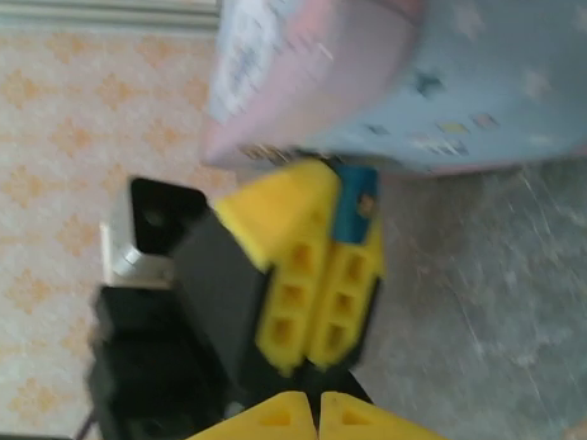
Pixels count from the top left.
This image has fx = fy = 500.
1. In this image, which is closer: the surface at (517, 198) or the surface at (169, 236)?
the surface at (517, 198)
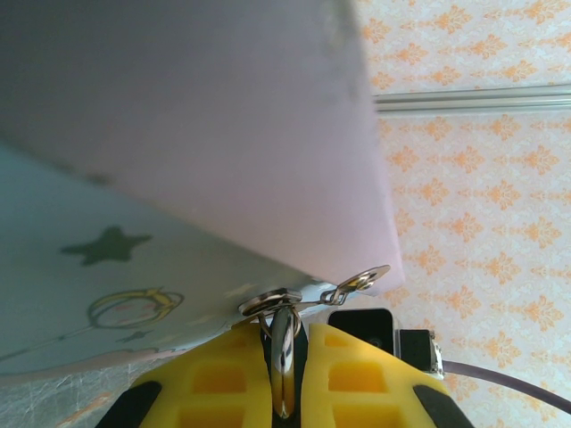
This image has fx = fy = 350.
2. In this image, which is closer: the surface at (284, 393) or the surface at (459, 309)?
the surface at (284, 393)
